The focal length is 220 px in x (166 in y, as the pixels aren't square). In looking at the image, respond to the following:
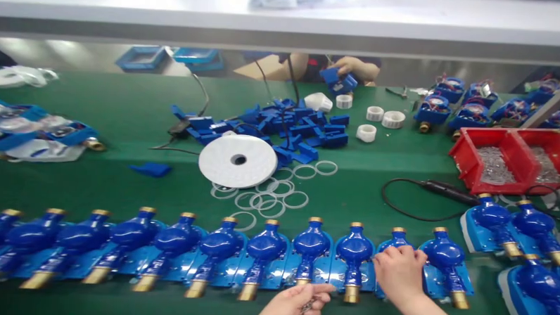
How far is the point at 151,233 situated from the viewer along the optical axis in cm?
53.4

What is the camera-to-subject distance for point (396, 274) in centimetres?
27.2

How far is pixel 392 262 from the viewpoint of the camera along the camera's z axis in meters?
0.292

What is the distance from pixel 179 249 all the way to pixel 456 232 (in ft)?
2.087

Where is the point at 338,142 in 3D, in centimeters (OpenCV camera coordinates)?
(19.6, -7.1, 76.9)

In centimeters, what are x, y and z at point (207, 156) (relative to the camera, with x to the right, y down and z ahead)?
(-18.5, 0.4, 71.5)

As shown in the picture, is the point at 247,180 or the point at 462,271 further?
the point at 247,180

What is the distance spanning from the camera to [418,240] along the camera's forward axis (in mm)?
444

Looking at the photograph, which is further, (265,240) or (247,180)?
(247,180)

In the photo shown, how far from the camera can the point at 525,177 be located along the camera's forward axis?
1.484 feet

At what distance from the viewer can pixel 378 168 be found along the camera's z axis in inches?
25.74

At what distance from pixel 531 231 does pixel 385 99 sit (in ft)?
2.913

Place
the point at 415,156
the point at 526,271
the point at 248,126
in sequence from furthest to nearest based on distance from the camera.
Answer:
1. the point at 248,126
2. the point at 415,156
3. the point at 526,271

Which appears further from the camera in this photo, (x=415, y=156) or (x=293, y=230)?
(x=415, y=156)

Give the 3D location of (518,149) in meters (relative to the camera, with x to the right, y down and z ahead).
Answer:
(0.662, -0.050, 0.496)

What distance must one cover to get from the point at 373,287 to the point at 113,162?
2.768ft

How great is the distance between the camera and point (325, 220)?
0.547 meters

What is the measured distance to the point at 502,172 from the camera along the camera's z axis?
50.4cm

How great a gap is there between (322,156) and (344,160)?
8.1cm

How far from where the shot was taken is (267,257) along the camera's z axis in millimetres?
432

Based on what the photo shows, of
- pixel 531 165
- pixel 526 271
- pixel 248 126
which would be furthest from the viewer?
pixel 248 126

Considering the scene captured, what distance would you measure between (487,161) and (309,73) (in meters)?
0.914

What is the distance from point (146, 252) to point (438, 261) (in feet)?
1.971
